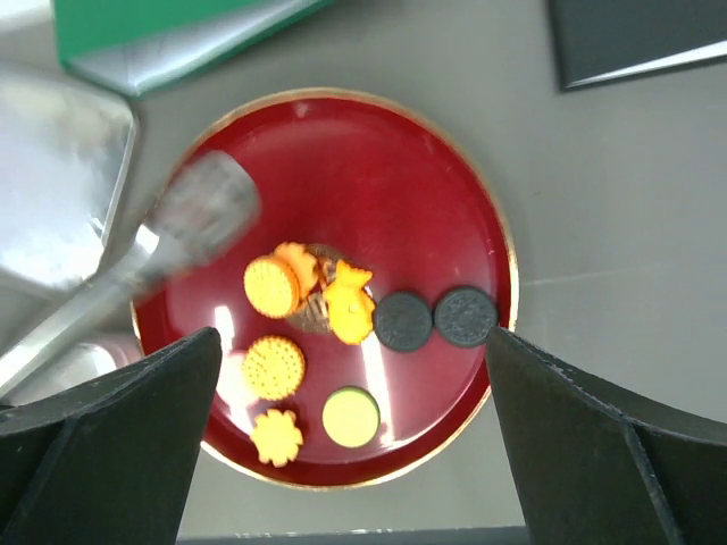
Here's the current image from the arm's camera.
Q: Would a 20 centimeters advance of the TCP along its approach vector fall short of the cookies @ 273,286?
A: nope
